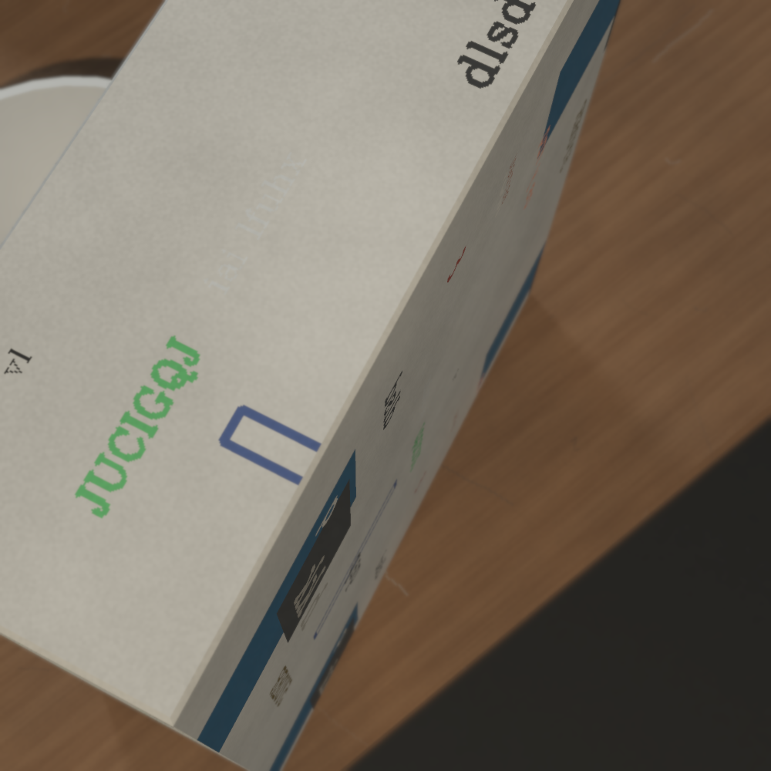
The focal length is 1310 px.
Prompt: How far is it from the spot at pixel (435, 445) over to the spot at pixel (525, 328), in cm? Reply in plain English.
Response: About 8.1 centimeters.

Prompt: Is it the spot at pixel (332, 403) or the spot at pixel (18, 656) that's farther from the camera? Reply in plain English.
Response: The spot at pixel (18, 656) is deeper.

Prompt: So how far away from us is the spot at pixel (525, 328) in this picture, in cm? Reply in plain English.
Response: The camera is 41.3 centimeters from the spot at pixel (525, 328).

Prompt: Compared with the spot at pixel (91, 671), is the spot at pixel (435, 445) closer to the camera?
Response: No.

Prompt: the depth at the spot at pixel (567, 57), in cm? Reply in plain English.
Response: About 23.1 centimeters.

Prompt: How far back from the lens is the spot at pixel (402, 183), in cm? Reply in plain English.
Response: Maybe 19.4 centimeters.

